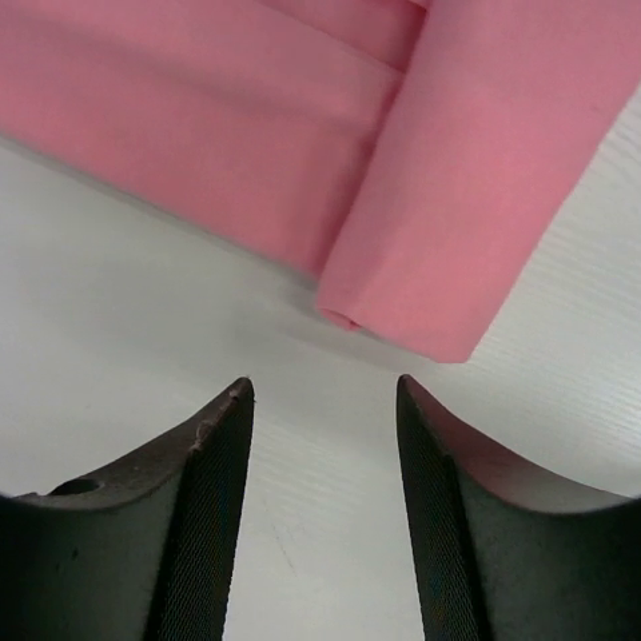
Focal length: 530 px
[request] Give the along-axis distance from the fingertip plane to the pink cloth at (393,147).
[reply] ~86 mm.
[request] In the left-right direction, how far is the pink cloth from the fingers?
[reply] 26 mm to the right.
